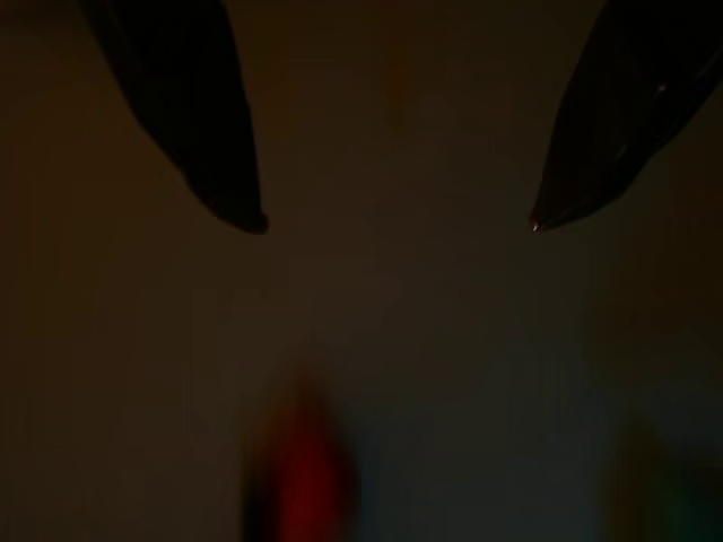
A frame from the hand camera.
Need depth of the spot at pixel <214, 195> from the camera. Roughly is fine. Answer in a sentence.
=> It's roughly 0.09 m from the lens.
